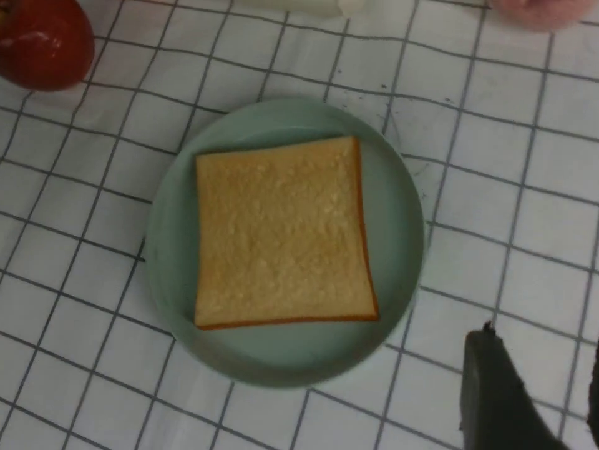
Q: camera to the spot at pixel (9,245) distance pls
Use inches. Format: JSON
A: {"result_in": 17.1}
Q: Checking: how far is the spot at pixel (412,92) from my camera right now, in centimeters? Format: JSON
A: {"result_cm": 40.9}
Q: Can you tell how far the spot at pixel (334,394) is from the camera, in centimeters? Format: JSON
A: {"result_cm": 35.8}
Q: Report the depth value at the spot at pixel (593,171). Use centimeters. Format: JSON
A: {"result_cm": 36.1}
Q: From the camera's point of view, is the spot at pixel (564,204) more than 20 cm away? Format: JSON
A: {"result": true}
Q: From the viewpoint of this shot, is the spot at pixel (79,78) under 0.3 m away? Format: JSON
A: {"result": false}
